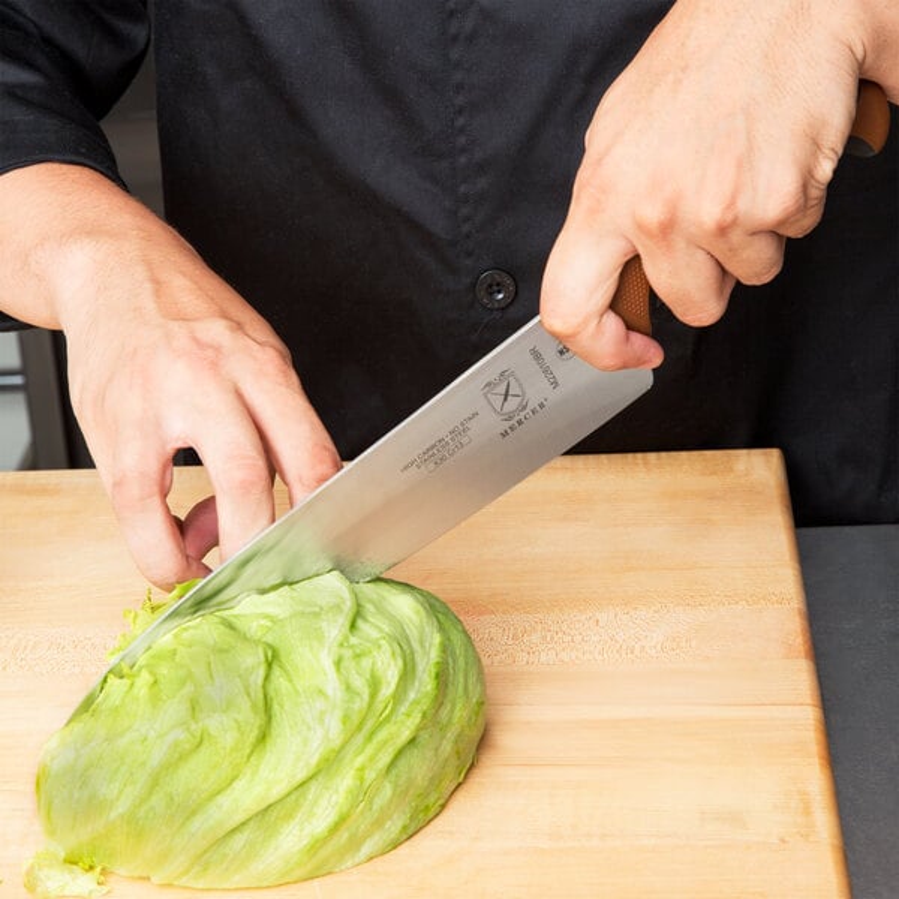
the chef knife major axis length: 0.370 m
lens-to-chef knife distance: 0.853 m
required jaw opening for the chef knife: 0.042 m
the brown knife handle near (857, 144) distance from lens: 0.815 m
the green lettuce end-to-end length: 0.165 m
